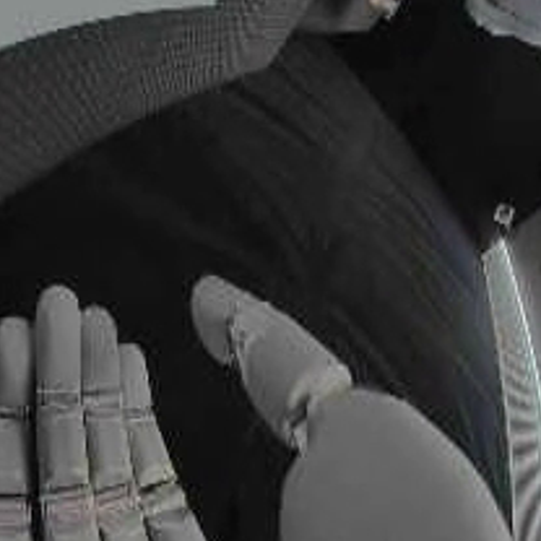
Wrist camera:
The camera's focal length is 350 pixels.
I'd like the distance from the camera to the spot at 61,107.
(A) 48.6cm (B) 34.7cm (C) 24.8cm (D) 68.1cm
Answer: C
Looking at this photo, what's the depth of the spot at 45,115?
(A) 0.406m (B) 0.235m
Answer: B
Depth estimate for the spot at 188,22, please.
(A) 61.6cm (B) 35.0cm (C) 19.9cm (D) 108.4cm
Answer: B
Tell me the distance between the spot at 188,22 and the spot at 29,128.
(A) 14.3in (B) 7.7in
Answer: B
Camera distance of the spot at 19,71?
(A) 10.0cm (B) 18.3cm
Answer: B
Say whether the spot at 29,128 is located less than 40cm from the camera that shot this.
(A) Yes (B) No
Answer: A
